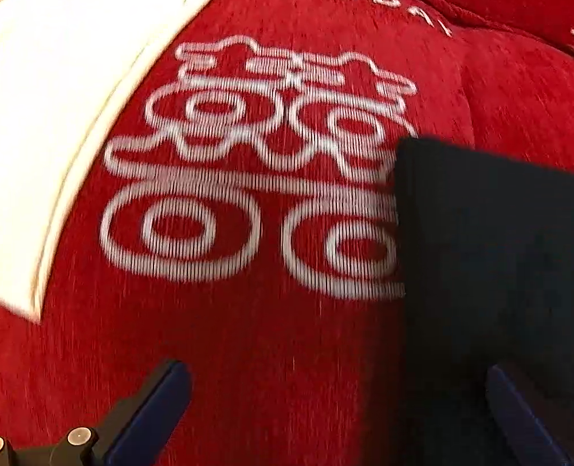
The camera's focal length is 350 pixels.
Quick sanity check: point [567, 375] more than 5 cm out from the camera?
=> Yes
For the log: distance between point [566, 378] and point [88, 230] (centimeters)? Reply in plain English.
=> It comes to 22 cm.
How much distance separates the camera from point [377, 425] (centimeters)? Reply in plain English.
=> About 13 cm from the camera.
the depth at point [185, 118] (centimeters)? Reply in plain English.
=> Somewhere near 18 cm.
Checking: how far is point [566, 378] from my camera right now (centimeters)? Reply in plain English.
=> Roughly 10 cm.
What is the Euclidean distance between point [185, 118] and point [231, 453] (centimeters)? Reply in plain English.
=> Around 17 cm.
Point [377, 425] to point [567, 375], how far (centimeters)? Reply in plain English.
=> They're about 8 cm apart.
